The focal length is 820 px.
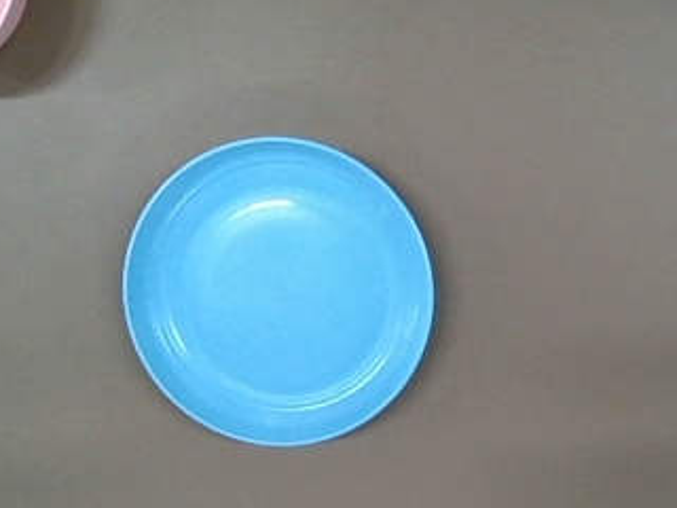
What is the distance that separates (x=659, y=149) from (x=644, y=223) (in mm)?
48

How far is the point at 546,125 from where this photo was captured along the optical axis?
0.522 meters

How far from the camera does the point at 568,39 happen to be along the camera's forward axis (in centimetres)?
51.7

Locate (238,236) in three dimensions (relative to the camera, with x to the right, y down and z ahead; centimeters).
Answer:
(-6.4, -1.1, 54.3)

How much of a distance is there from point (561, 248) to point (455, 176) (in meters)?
0.083

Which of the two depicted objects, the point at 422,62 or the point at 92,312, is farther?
the point at 92,312

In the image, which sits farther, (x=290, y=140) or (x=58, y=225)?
(x=58, y=225)

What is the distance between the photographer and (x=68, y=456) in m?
0.575

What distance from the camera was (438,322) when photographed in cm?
53.9

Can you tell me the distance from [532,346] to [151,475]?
0.277 metres

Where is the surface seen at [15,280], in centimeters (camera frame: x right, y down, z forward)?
(-21.5, 1.9, 56.9)

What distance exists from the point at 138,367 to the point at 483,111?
0.938 ft

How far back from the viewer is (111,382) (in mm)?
568

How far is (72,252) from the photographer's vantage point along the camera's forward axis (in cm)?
56.3

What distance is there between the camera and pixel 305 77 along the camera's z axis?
21.15 inches

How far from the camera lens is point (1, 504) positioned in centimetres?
58.3
